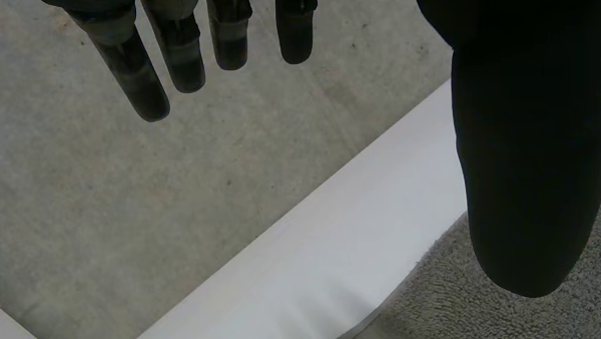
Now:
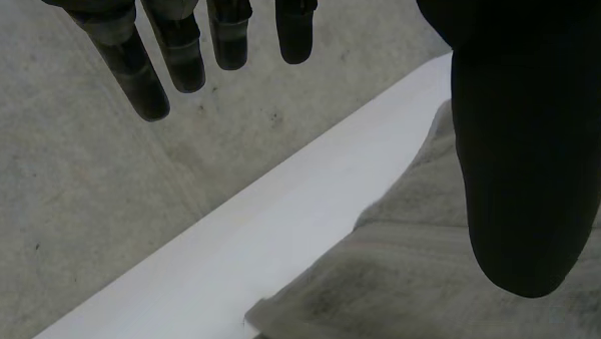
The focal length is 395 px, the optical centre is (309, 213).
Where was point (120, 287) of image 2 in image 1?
[297, 216]
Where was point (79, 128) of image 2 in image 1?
[254, 76]
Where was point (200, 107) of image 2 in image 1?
[352, 46]
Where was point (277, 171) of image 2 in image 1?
[427, 103]
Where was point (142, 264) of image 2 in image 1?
[311, 196]
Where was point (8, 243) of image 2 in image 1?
[208, 180]
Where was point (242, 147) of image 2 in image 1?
[391, 83]
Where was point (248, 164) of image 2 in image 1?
[397, 99]
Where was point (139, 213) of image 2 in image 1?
[305, 150]
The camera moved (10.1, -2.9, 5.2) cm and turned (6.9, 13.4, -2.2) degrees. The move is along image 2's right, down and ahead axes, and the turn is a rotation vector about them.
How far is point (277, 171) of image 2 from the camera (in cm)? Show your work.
Match in image 1: (427, 103)
Lens distortion: small
Without the rotation = (427, 103) rotated by (-6.9, -13.4, 2.2) degrees = (333, 159)
Disparity in x = 333 − 277 = 56 px
Pixels from centre = 333 − 309 = 24 px
Depth = (focal length × move right − pixels from centre × move ahead) / disparity = (395 × 10.1 − 24 × 5.2) / 56 = (3989.5 − 124.8) / 56 = 3864.7 / 56 = 69.0 cm
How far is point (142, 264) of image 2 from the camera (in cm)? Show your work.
Match in image 1: (311, 196)
Lens distortion: small
Without the rotation = (311, 196) rotated by (-6.9, -13.4, 2.2) degrees = (217, 242)
Disparity in x = 217 − 142 = 75 px
Pixels from centre = 217 − 309 = -92 px
Depth = (focal length × move right − pixels from centre × move ahead) / disparity = (395 × 10.1 − (-92) × 5.2) / 75 = (3989.5 − (-478.4)) / 75 = 4467.9 / 75 = 59.6 cm
